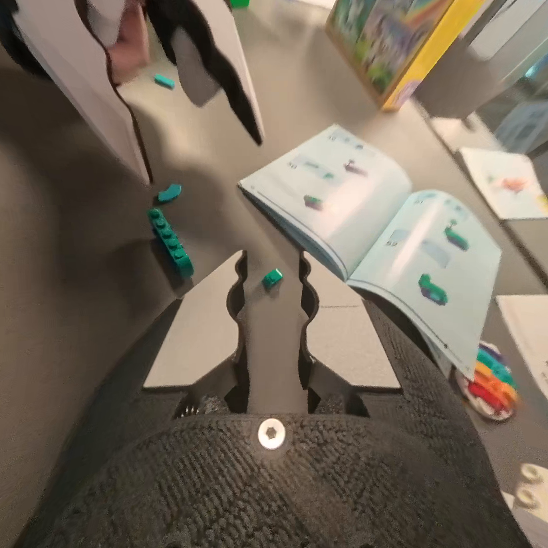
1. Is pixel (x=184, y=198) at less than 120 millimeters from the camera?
no
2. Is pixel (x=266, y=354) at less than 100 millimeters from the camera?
no
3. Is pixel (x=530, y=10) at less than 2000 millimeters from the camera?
no
